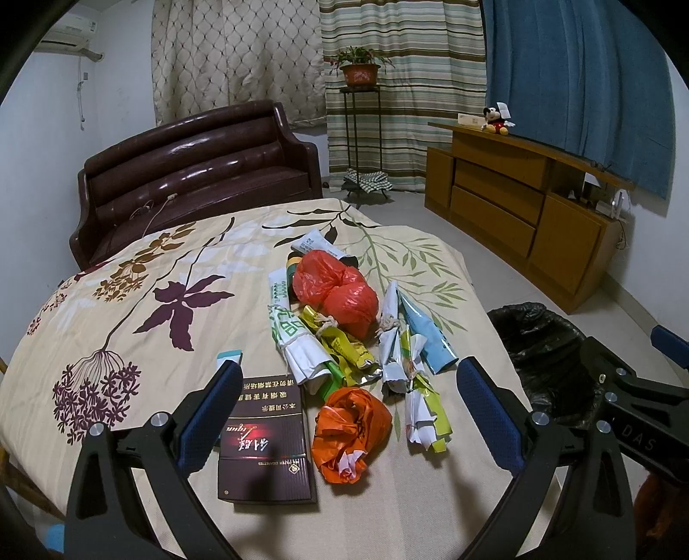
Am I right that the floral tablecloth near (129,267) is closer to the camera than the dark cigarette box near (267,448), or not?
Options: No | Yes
No
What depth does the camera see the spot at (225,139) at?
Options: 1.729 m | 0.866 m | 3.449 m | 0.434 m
1.729 m
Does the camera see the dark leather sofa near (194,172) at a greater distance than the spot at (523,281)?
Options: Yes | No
Yes
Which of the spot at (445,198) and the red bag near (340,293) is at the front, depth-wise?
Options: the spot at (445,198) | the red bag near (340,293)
the red bag near (340,293)
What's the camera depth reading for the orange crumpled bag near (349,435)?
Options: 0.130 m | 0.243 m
0.130 m
